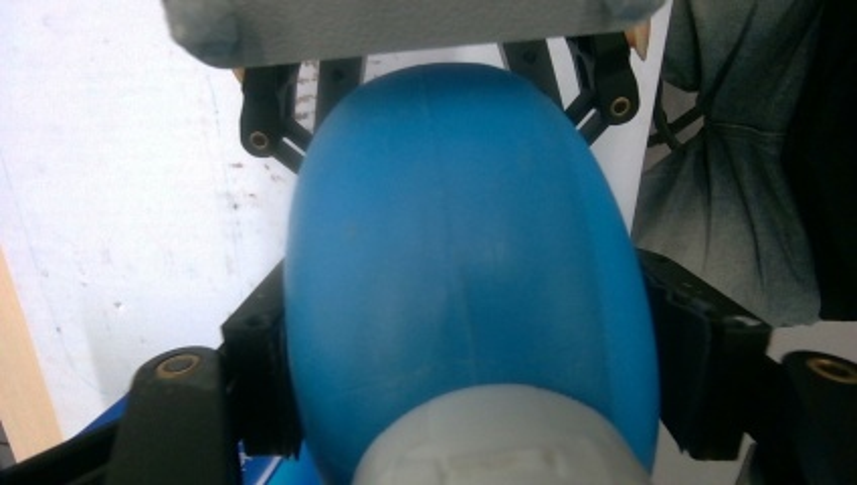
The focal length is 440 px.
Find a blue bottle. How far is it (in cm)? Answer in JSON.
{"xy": [469, 273], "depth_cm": 6.2}
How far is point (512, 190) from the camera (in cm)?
6.7
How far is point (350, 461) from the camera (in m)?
0.062
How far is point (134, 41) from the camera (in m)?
0.300
